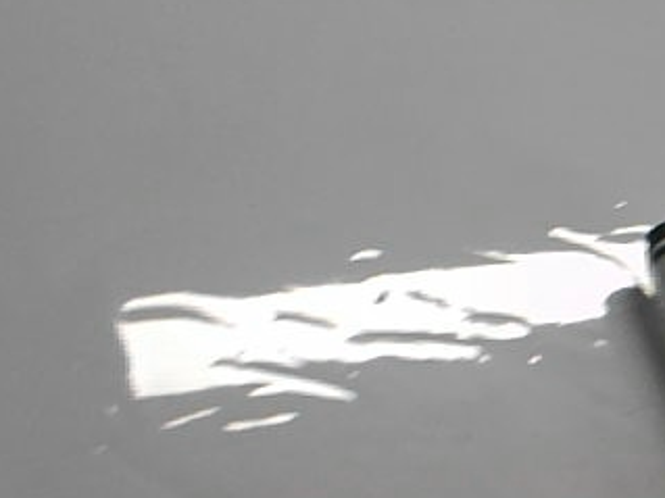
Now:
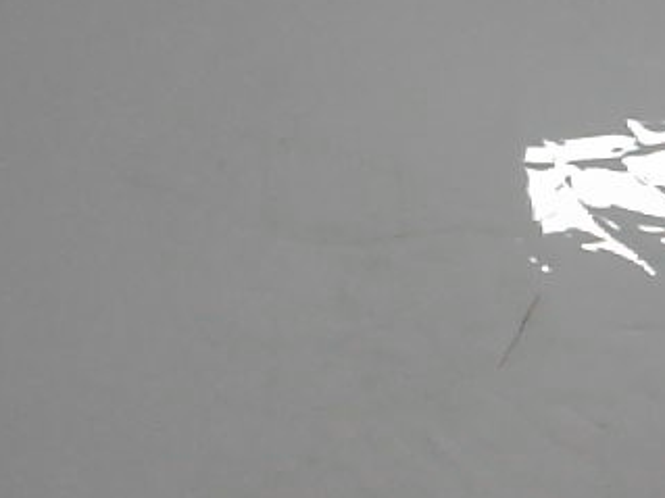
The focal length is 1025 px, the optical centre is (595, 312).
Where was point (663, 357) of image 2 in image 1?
out of view
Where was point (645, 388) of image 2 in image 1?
out of view
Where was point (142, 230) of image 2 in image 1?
out of view
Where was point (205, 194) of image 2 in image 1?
out of view
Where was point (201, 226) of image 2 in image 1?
out of view
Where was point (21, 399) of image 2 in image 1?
out of view
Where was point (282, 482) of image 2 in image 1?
out of view
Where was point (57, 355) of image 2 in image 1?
out of view
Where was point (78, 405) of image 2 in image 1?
out of view
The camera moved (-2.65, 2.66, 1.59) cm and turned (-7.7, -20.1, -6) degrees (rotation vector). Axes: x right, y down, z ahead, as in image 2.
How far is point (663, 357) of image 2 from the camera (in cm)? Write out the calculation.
In image 1: out of view, so can't triangulate
Depth by eye ≈ 21.7 cm
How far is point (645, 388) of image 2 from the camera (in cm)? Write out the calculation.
In image 1: out of view, so can't triangulate
Depth by eye ≈ 21.4 cm
